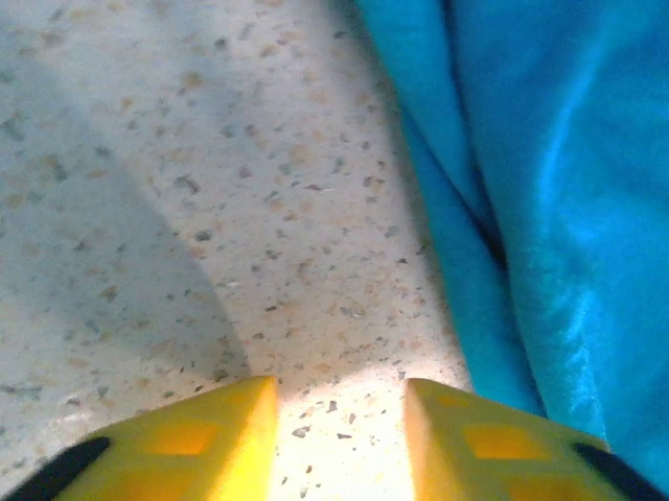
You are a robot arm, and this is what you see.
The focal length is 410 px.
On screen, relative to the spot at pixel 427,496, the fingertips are higher.
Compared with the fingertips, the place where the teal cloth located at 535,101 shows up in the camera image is higher.
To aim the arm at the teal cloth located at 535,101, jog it 0.045 m to the right and 0.061 m up.
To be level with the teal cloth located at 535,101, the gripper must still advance 0.032 m.
